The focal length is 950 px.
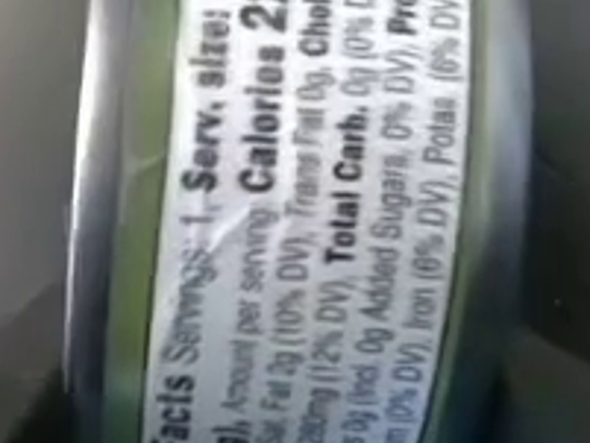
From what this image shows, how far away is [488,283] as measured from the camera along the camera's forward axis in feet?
0.253

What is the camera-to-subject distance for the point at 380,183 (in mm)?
74

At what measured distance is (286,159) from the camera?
0.073m

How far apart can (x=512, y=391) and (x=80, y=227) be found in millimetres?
37

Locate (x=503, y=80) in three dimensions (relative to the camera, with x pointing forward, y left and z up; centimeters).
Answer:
(7.7, -1.6, 1.1)

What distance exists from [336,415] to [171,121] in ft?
0.089

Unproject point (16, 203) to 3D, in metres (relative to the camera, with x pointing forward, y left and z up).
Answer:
(0.188, 0.057, 0.004)

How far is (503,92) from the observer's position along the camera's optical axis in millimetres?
77

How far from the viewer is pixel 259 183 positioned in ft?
0.239

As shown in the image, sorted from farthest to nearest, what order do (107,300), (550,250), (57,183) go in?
(57,183) → (550,250) → (107,300)

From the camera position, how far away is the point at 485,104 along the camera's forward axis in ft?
0.249

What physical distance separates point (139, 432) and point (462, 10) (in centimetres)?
4.3

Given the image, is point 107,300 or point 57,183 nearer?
point 107,300

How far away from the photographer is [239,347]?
0.075 m

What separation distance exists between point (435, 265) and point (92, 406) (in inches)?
1.18

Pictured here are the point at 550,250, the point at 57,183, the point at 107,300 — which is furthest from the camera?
the point at 57,183

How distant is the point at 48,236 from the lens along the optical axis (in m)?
0.180

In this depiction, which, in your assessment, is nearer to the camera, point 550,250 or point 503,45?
point 503,45

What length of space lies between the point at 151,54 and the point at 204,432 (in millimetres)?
31

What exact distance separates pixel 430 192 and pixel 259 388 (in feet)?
0.067

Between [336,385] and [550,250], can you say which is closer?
[336,385]

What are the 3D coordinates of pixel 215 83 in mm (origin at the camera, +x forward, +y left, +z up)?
(72, 6, 11)

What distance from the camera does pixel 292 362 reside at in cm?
7.6
